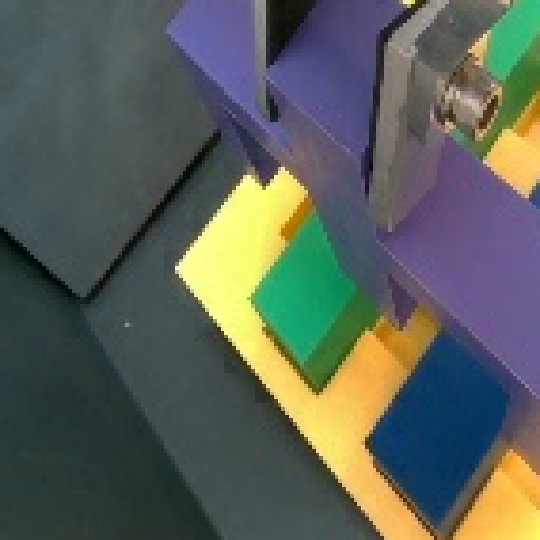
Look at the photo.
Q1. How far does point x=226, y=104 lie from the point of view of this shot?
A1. Roughly 21.9 centimetres

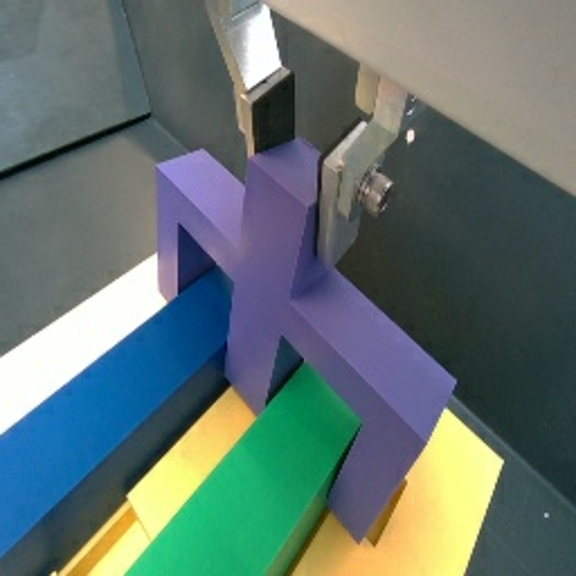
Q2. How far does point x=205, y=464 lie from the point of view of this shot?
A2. Roughly 17.4 centimetres

